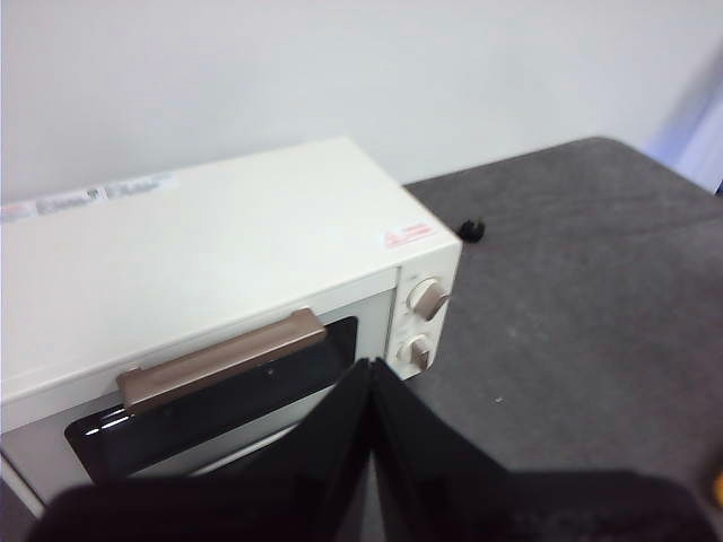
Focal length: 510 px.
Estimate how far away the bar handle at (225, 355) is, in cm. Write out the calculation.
Actual size ~ 13.1 cm
Edge pixels: (121, 396), (317, 320)
Size in the image = sqrt((317 - 121)**2 + (396 - 320)**2) = 210 px
Depth = focal length * actual size / size in the image = 510 * 13.1 / 210 = 31.8 cm
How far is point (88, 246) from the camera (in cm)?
39.6
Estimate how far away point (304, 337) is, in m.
0.352
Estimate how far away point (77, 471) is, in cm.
36.4
